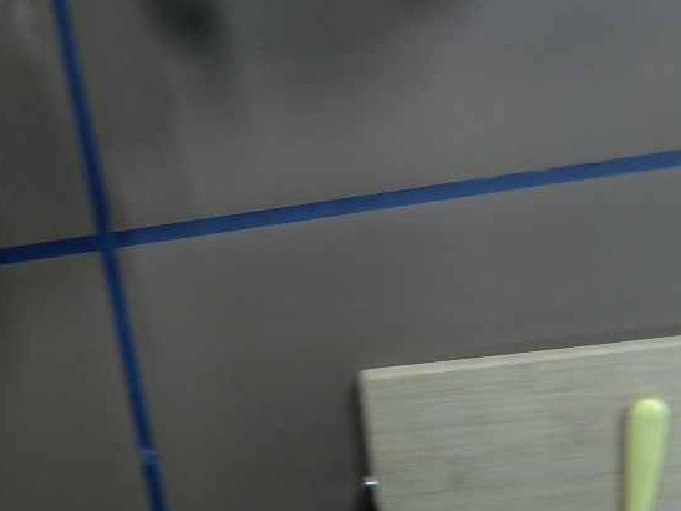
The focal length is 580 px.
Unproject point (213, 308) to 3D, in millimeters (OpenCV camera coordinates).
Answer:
(-78, 33, 356)

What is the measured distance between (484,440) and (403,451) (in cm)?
4.8

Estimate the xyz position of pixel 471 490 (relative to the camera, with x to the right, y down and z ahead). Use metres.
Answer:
(0.078, 0.140, 0.350)

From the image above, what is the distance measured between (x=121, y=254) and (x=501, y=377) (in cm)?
24.1

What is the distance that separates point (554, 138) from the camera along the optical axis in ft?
1.15

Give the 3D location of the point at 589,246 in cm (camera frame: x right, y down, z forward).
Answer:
(15.1, -0.6, 35.7)

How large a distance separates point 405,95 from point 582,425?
223 mm

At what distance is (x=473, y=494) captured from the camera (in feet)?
1.15

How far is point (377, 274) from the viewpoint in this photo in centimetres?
35.6

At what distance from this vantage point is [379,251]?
0.35m

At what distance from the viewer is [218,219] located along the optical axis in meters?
0.35

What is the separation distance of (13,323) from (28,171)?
0.10m

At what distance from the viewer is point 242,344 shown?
1.175 ft

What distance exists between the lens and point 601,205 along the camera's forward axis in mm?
355

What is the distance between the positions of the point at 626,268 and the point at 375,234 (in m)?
0.15

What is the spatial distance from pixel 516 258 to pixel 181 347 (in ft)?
0.70

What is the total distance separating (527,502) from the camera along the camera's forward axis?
35.1cm

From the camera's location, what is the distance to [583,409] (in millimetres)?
347
